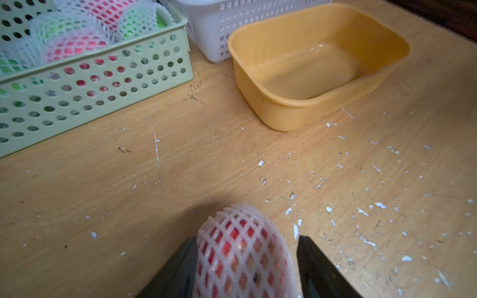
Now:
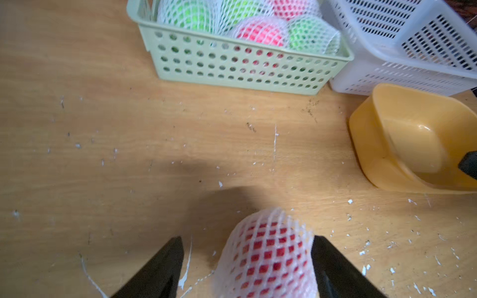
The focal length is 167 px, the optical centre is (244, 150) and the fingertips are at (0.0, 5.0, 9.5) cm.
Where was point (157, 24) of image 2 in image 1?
out of view
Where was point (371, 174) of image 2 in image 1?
[272, 124]
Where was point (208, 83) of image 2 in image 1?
[61, 130]
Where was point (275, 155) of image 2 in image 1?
[159, 164]
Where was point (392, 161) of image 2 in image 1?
[274, 102]
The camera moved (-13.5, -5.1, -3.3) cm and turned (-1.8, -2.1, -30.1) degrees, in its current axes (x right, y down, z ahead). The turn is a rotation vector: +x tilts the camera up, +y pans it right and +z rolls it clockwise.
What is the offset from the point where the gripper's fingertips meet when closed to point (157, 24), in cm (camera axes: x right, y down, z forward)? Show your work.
Match in image 1: out of view, so can't triangulate
Depth by eye ≈ 17.9 cm
Right of the camera ≈ -9.3 cm
Down from the camera ≈ -12.7 cm
Offset = (right, down, depth) - fingertips = (-9.3, -12.7, 17.9) - (0.0, 5.0, 9.5) = (-9.3, -17.7, 8.4) cm
If I closed now, would that point be between the fingertips? no
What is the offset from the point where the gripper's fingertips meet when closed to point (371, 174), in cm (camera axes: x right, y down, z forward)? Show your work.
Match in image 1: (272, 124)
Lens distortion: small
Corrected for the turn = (272, 124) rotated by (1.8, 2.1, 30.1) degrees = (289, 138)
Shift in x = 289 - 371 = -82 px
Pixels from centre = 289 - 244 = 45 px
Depth = (focal length × move right - pixels from centre × move ahead) / shift = (167 × (-13.5) - 45 × (-3.3)) / (-82) = (-2254.5 - (-148.5)) / (-82) = -2106 / (-82) = 25.7 cm
Right of the camera ≈ 19.4 cm
Down from the camera ≈ 3.4 cm
Offset = (right, down, depth) - fingertips = (19.4, 3.4, 25.7) - (0.0, 5.0, 9.5) = (19.4, -1.6, 16.2) cm
If I closed now, would that point be between the fingertips? no
